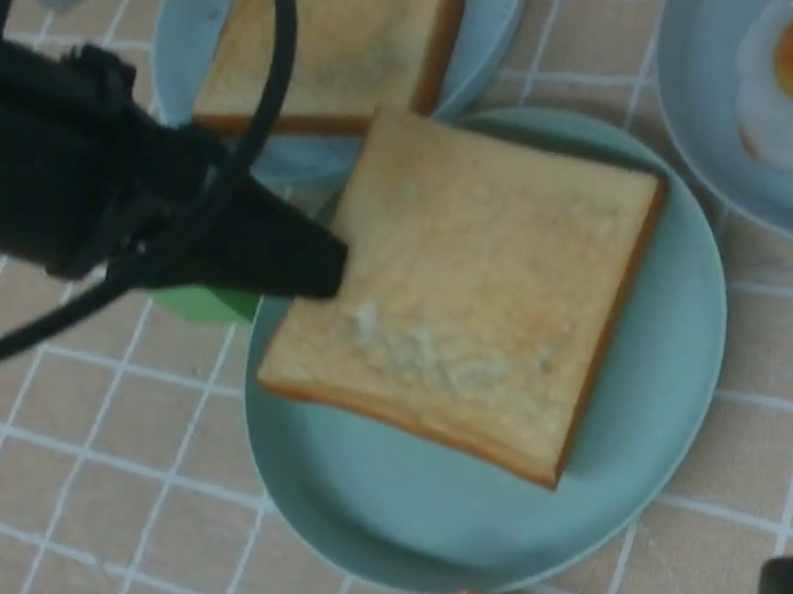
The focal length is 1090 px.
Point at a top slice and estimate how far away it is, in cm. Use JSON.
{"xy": [495, 228], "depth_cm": 38.1}
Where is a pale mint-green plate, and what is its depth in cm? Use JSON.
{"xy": [438, 527], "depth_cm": 39.7}
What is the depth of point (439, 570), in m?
0.387
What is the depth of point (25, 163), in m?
0.315
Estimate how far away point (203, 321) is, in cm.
47.8
